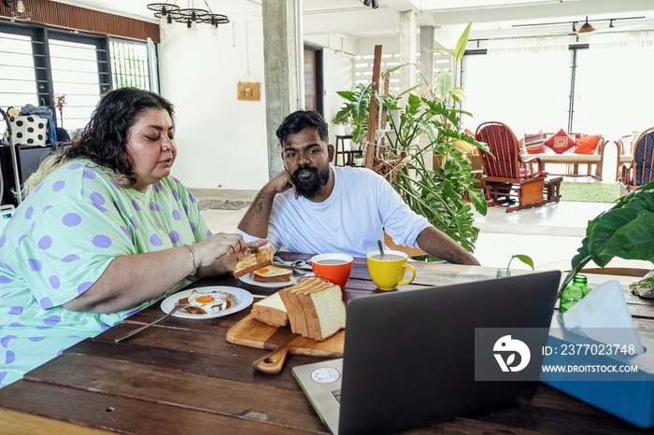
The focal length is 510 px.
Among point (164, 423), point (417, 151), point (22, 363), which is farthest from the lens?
point (417, 151)

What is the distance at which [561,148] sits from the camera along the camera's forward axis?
36.4 feet

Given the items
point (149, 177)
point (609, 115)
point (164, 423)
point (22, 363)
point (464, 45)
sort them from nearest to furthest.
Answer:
point (164, 423), point (22, 363), point (149, 177), point (464, 45), point (609, 115)

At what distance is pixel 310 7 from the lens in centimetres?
793

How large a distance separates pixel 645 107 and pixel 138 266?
1343 centimetres

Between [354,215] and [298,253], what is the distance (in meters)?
0.43

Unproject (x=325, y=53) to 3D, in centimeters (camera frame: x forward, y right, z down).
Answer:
(1070, -3, -347)

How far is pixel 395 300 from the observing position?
2.14 feet

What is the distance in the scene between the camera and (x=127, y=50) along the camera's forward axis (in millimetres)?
7922

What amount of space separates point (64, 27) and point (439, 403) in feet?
24.9

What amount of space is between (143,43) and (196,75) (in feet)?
3.17

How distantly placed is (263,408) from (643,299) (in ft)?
3.56

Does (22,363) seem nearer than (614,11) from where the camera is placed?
Yes

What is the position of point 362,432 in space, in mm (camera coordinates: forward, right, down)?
(708, 49, 302)

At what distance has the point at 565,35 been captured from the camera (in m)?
11.5

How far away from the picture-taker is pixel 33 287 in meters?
1.30

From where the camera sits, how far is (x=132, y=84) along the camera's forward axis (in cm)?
804

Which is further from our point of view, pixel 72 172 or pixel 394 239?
pixel 394 239

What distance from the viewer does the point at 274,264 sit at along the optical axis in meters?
1.62

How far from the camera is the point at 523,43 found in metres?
11.9

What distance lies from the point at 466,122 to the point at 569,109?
2383 millimetres

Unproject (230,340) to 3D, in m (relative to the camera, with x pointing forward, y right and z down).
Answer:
(1.06, -0.20, 0.26)

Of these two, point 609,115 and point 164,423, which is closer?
point 164,423
